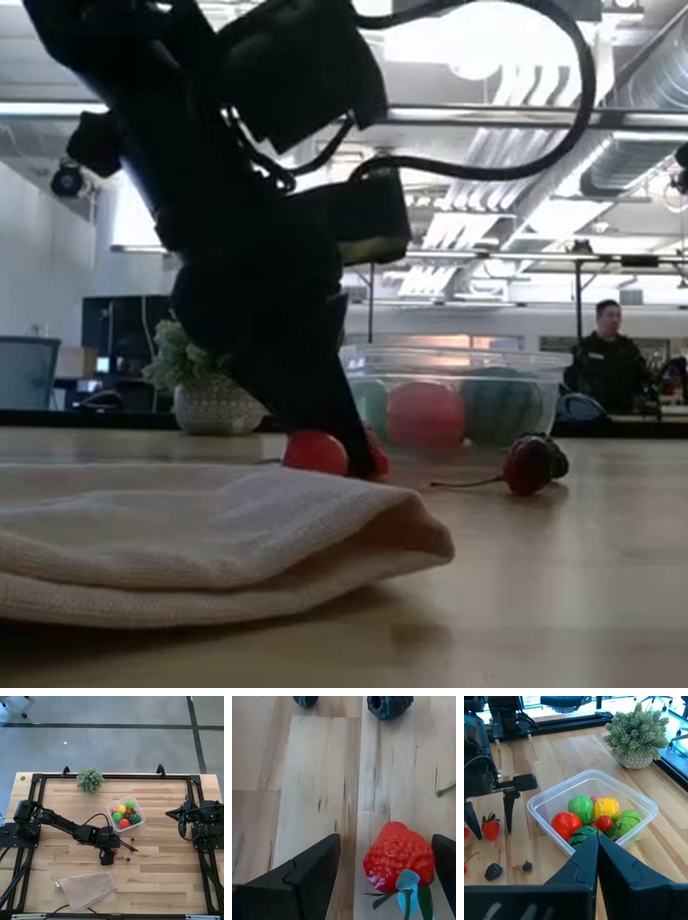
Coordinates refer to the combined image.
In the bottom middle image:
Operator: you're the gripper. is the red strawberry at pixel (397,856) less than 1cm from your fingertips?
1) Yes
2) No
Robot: 2
